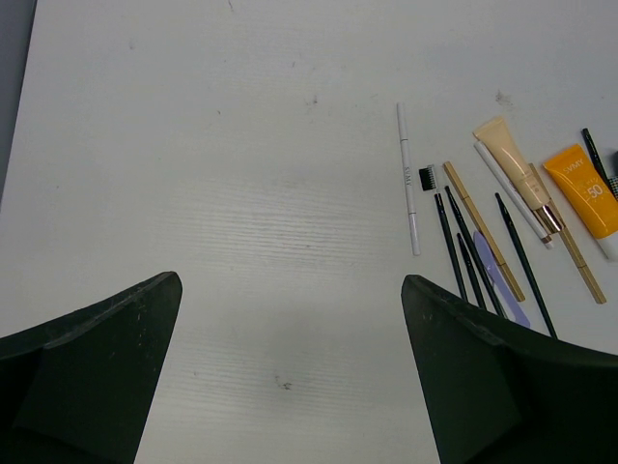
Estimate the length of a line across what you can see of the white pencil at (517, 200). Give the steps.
True size ≈ 12.6 cm
Edge pixels: (476, 142), (551, 247)
Size in pixels = sqrt((551 - 476)^2 + (247 - 142)^2) = 129 px
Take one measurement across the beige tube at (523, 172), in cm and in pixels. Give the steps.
True size ≈ 12.0 cm
Edge pixels: (486, 123), (561, 223)
Size in pixels = sqrt((561 - 486)^2 + (223 - 123)^2) = 125 px
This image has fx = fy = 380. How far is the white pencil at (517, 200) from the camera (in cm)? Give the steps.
Depth = focal length * true size / size in pixels = 380 * 12.6 / 129 = 37.1 cm
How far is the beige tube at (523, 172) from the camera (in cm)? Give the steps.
Depth = focal length * true size / size in pixels = 380 * 12.0 / 125 = 36.5 cm
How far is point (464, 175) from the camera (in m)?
0.372
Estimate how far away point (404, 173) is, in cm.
36.9
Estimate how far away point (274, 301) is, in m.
0.352
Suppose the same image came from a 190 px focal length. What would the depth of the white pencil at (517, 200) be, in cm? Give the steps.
Depth = focal length * true size / size in pixels = 190 * 12.6 / 129 = 18.6 cm
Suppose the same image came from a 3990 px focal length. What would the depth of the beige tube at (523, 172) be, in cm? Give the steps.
Depth = focal length * true size / size in pixels = 3990 * 12.0 / 125 = 383.0 cm
